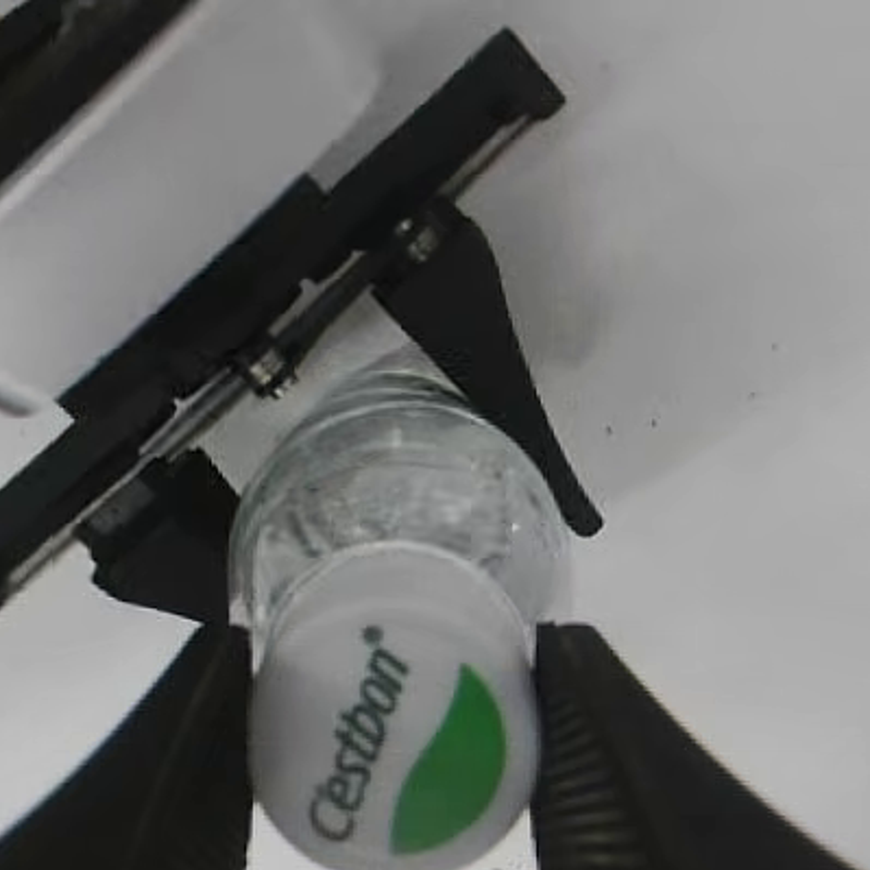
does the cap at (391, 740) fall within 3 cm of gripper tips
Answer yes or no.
Yes.

